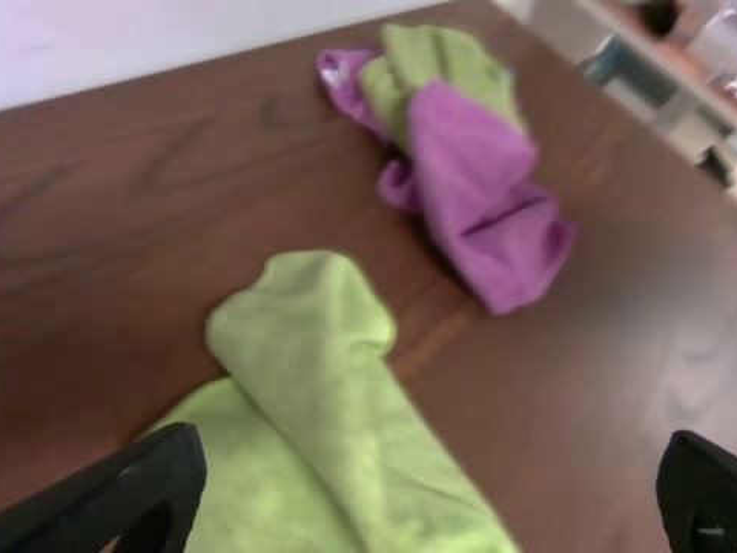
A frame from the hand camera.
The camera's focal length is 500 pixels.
Which side would I find the purple cloth at (504, 238) on relative to my fingers, left or right? -> Right
How far must the end effector move forward until its tips are level with the purple cloth at (504, 238), in centimetres? No need to be exact. -> 32 cm
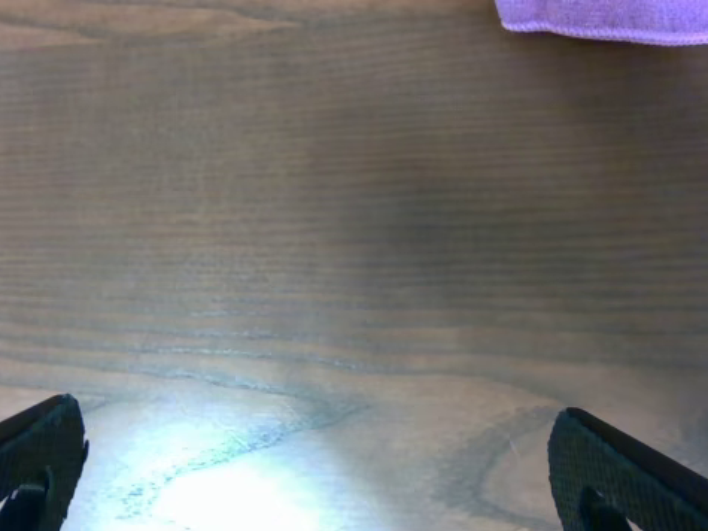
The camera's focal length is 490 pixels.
Which side would I find the purple cloth at (674, 23) on relative to my fingers, left or right? -> Right
How far must the end effector move forward until its tips are level with the purple cloth at (674, 23), in centimetres? No need to be exact. -> 16 cm
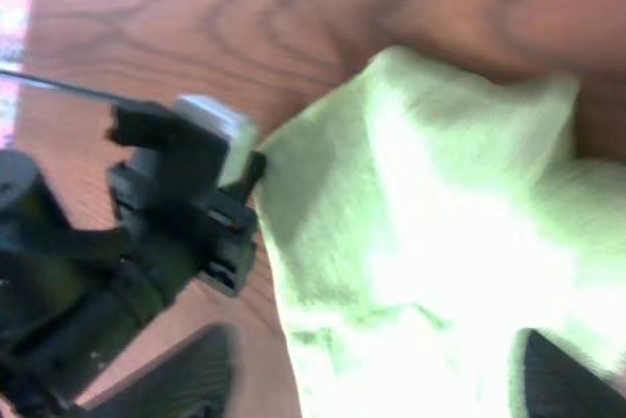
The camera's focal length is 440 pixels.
Which side would I find the cloth at (454, 238) on relative to my fingers, left or right? -> Right
How far must the end effector move forward until its tips are level with the cloth at (454, 238), in centimetres? No need to be exact. -> 14 cm
